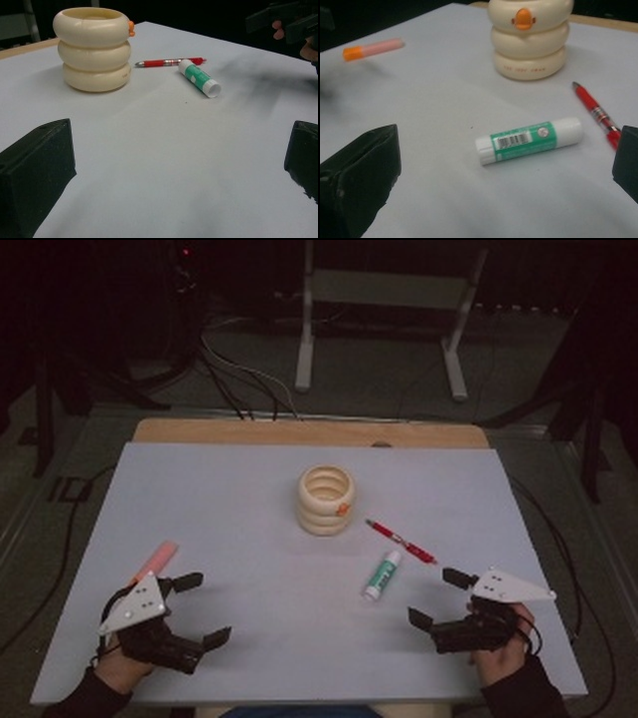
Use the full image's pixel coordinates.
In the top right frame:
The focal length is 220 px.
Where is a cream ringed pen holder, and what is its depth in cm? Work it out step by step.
Position in the image: (529, 38)
Endpoints: (492, 40), (566, 40)
Apparent span = 566 - 492 = 74 px
Physical span: about 9.1 cm
Distance from the camera = focal length * physical span / apparent span = 220 * 9.1 / 74 = 27.1 cm
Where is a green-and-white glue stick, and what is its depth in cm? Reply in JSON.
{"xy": [529, 139], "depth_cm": 19.0}
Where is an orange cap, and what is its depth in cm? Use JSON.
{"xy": [353, 53], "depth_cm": 42.5}
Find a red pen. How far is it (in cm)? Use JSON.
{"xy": [595, 111], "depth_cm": 22.7}
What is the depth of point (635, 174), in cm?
7.8
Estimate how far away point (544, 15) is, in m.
0.236
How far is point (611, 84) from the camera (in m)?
0.268
